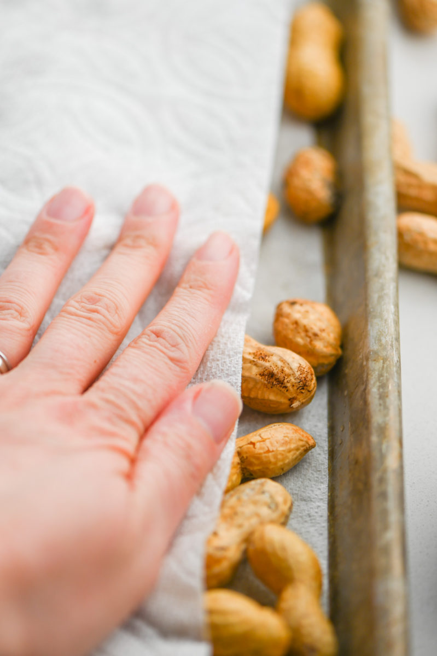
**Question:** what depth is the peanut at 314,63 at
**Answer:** About 8.6 inches.

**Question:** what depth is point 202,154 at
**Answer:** About 7.7 inches.

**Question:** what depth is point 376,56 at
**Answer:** About 8.4 inches.

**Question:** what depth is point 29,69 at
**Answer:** About 7.9 inches.

